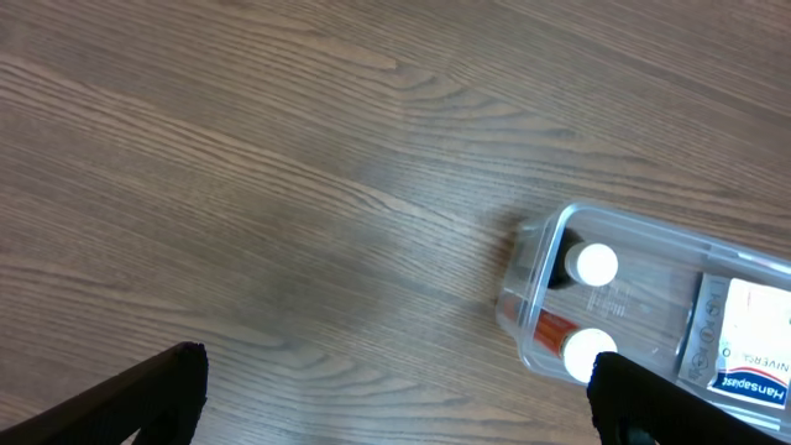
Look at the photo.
On which side, left or right, of the fingers is the container at x=638, y=308?
Answer: Right.
Approach-axis distance from fingertips to the white cap at x=588, y=341, please.
Answer: 13.5 centimetres.
How deep is the container at x=638, y=308 relative to the fingertips, in the gripper's pointing direction?
Answer: 25.3 centimetres.
Tell me whether the white cap at x=588, y=341 is left or right of the end effector.
Answer: Right.
